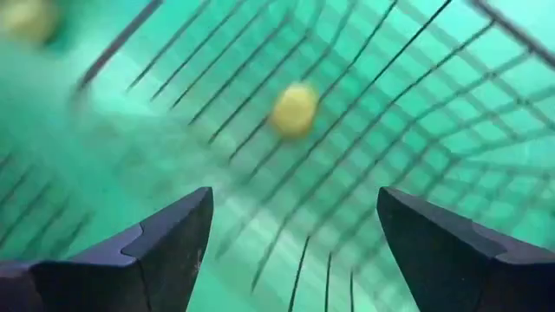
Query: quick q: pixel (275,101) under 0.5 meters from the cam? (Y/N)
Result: Y.
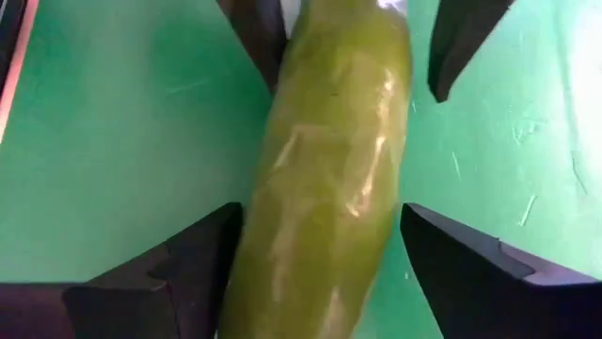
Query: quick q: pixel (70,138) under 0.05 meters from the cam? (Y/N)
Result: N.
